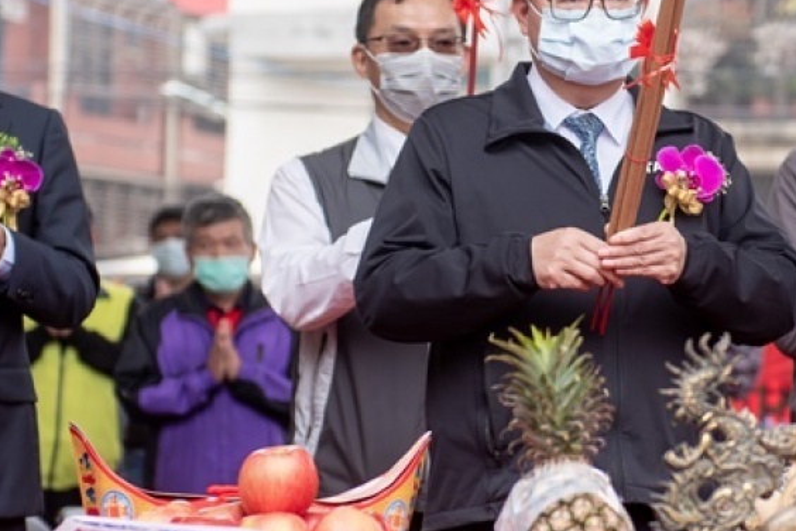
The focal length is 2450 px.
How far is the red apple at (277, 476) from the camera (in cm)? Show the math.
Opposite edges: (238, 480), (318, 480)
True size ≈ 8.0 cm
Apparent size = 318 − 238 = 80 px
Distance from the camera = focal length × true size / apparent size = 2450 × 8.0 / 80 = 245.0 cm
